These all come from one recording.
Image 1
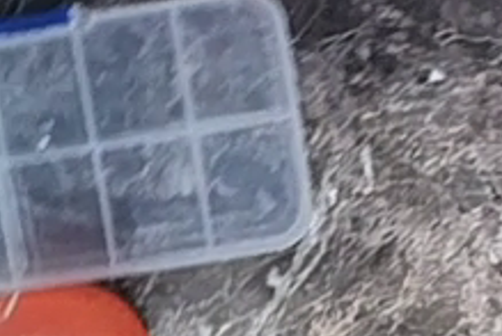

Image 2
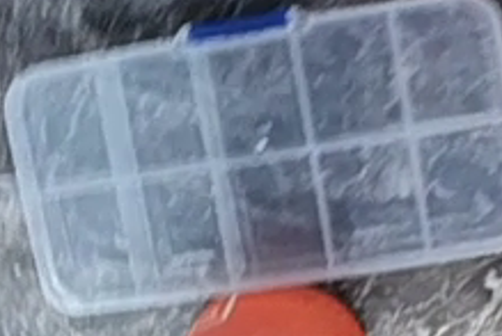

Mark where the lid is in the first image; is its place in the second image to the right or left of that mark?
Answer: right
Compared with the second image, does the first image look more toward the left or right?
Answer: right
